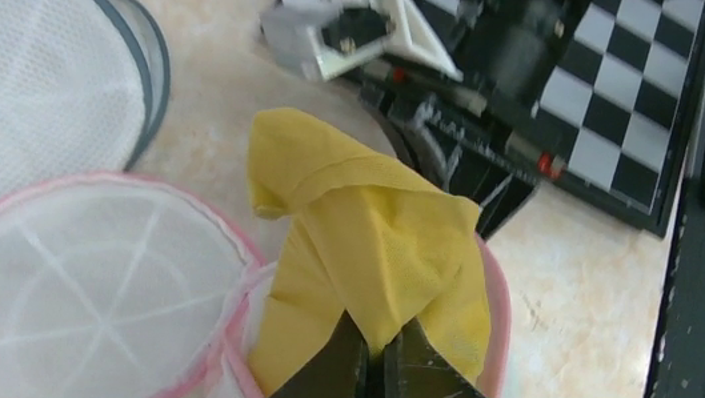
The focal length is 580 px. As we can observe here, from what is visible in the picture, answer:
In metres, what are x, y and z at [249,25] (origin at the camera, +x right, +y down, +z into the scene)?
(-0.070, -0.119, 0.409)

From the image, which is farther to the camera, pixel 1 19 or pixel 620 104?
pixel 620 104

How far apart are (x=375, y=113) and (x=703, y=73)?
330 mm

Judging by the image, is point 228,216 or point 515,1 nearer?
point 515,1

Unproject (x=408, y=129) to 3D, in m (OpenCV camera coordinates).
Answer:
(0.026, -0.032, 0.268)

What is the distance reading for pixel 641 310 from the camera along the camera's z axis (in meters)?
0.402

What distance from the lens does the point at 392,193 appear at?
12.9 cm

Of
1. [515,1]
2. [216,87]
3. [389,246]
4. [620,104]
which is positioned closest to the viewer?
[389,246]

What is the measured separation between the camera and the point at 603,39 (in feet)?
1.466

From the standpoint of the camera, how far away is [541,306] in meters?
0.387

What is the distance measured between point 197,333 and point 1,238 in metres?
0.113

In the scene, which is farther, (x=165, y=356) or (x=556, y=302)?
(x=556, y=302)

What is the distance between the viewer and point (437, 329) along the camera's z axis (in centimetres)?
12.9

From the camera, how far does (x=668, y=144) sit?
1.407 feet

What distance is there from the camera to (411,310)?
119mm

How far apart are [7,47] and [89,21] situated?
46mm

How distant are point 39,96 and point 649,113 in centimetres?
41.6

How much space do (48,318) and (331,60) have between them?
22.2 centimetres

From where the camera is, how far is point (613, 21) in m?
0.455

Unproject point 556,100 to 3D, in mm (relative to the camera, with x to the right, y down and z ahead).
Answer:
(149, -72, 419)

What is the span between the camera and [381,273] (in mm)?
117

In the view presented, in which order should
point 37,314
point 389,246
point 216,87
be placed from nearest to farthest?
point 389,246, point 37,314, point 216,87
